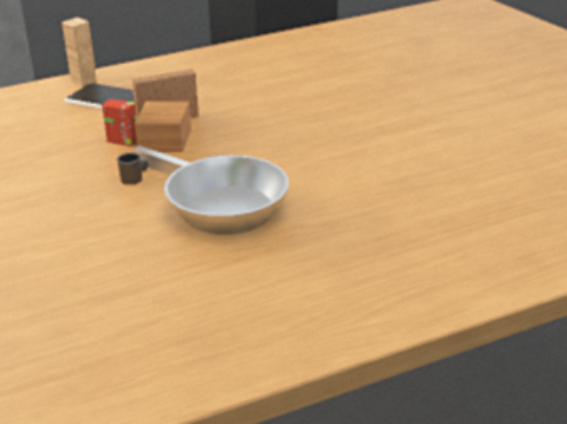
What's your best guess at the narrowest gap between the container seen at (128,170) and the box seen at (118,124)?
around 79 mm
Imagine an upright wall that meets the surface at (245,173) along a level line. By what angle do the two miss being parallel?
around 28°
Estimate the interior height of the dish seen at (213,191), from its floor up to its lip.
around 32 mm
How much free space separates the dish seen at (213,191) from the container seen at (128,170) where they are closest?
around 63 mm
